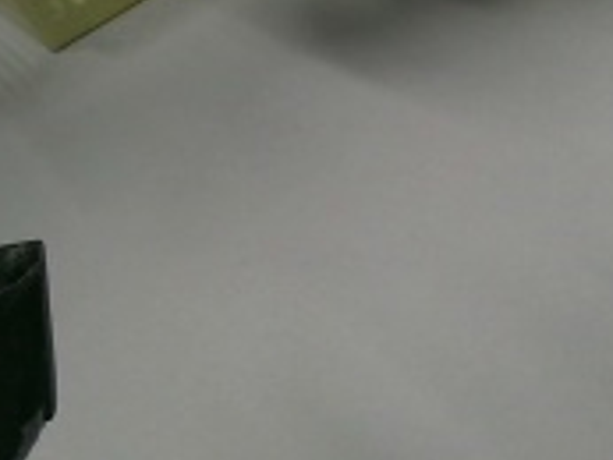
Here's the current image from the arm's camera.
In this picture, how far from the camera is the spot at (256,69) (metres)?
0.338 m
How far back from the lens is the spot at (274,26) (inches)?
14.2 in
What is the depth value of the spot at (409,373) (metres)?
0.206 m
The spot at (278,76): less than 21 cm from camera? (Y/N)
N
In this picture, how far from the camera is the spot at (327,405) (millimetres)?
208 mm
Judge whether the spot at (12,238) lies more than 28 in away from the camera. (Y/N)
N
